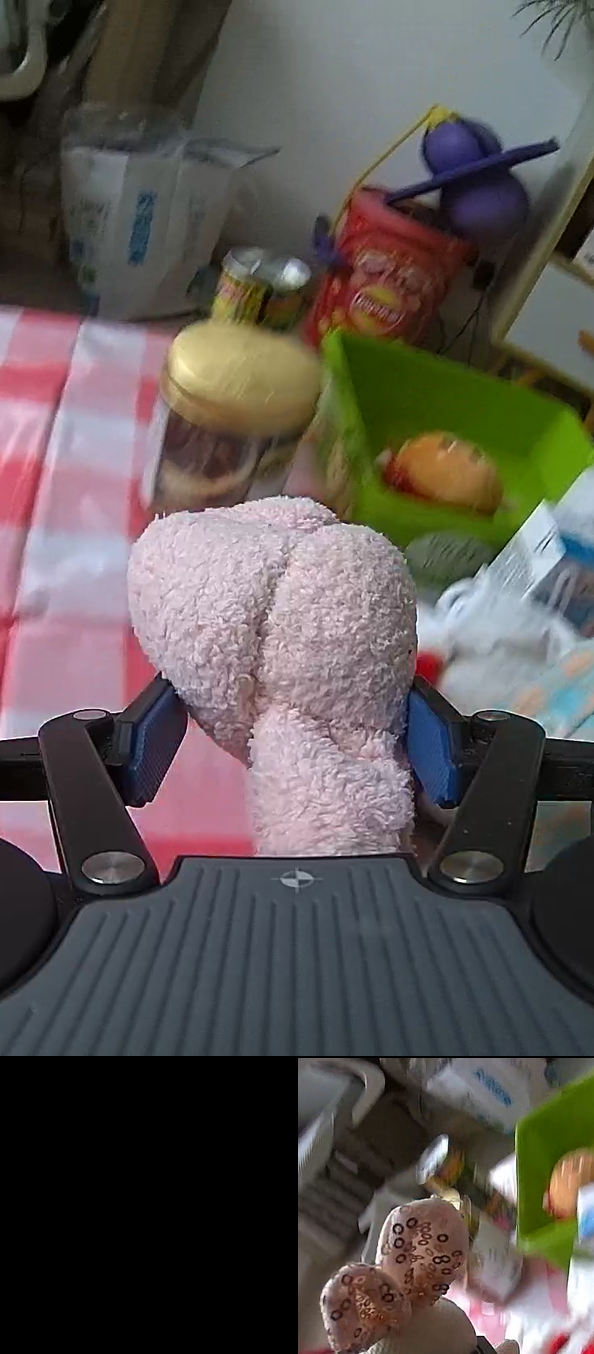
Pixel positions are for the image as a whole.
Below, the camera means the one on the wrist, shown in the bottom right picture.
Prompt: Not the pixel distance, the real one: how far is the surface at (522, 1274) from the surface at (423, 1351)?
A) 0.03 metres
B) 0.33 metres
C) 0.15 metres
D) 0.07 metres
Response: B

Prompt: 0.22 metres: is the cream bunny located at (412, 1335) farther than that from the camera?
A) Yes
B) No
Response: B

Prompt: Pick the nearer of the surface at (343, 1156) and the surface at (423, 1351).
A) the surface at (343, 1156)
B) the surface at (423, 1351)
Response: B

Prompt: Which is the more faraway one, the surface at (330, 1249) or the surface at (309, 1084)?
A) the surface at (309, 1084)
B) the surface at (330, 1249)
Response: B

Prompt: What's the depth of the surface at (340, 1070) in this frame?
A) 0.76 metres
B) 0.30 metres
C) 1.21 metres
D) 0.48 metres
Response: C

